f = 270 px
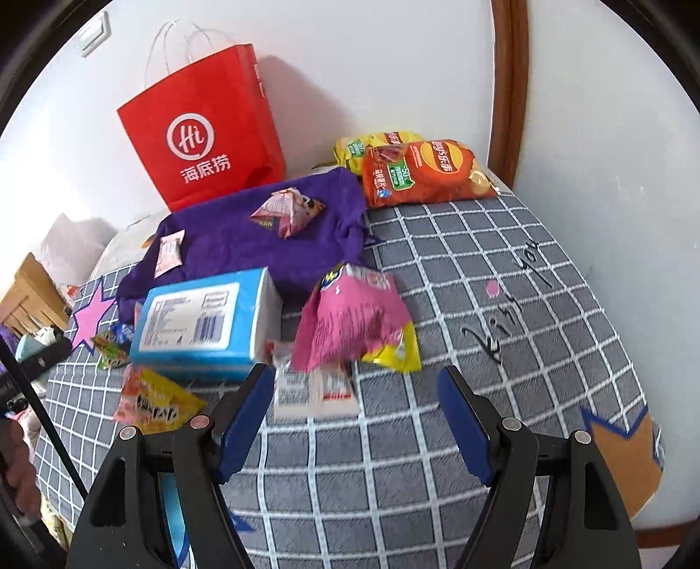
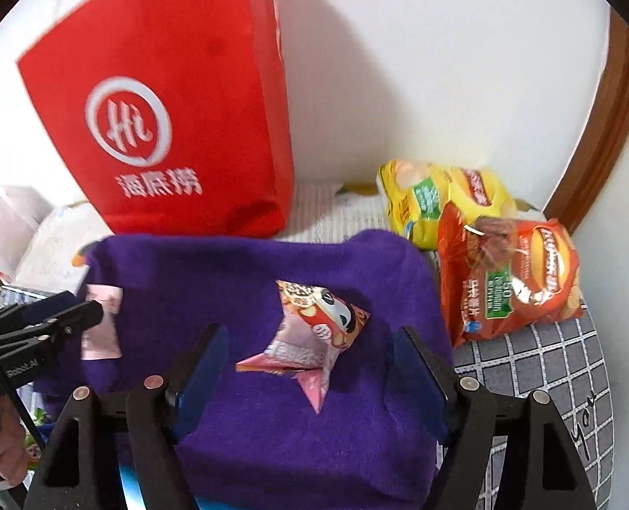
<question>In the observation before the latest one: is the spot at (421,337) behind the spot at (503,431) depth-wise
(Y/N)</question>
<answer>Y.</answer>
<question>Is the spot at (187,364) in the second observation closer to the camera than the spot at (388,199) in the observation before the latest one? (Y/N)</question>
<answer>Y.</answer>
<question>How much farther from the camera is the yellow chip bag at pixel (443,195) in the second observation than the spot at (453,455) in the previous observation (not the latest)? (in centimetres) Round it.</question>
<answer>7 centimetres.</answer>
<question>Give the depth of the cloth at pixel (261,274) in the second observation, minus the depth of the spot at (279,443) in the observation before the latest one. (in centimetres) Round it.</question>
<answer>4 centimetres.</answer>
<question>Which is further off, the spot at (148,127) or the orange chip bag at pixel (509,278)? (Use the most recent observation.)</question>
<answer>The orange chip bag at pixel (509,278).</answer>
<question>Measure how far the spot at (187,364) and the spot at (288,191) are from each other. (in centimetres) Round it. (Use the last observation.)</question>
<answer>23 centimetres.</answer>
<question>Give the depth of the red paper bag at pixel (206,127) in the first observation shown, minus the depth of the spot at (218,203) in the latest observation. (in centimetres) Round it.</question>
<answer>7 centimetres.</answer>
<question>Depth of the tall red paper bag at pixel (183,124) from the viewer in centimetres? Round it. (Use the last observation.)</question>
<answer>16 centimetres.</answer>
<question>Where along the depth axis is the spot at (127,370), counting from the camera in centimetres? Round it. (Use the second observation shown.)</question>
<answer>19 centimetres.</answer>
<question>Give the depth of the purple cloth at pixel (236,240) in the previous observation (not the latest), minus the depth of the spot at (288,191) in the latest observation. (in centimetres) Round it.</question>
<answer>7 centimetres.</answer>
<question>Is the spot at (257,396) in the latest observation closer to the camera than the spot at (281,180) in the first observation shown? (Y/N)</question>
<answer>Y.</answer>
